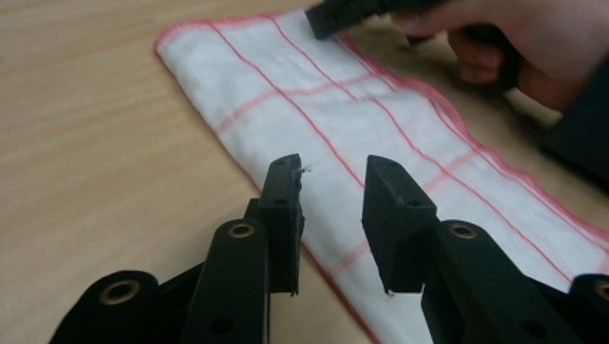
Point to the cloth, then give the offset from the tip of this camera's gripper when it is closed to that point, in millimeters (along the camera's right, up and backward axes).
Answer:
[372, 122], offset (31, 36, -74)

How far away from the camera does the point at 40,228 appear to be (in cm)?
12.9

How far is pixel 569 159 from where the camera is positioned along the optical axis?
19.8cm

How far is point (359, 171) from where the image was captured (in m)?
0.17

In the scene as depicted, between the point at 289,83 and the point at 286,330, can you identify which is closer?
the point at 286,330

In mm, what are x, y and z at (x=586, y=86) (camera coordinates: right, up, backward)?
(157, 47, -171)

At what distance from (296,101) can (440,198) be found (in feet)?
0.32

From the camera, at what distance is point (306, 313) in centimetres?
12.6

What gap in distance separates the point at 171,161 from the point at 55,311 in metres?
0.08

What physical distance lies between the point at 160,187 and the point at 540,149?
23.7cm

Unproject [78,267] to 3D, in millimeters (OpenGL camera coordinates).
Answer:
(-90, -38, -123)

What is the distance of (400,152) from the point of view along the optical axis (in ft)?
0.60

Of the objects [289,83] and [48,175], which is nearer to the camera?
[48,175]

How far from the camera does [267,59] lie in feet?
0.66

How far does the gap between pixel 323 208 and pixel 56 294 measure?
0.11 m

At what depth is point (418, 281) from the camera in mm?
78

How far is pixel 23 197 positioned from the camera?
136 millimetres

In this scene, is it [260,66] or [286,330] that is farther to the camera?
[260,66]
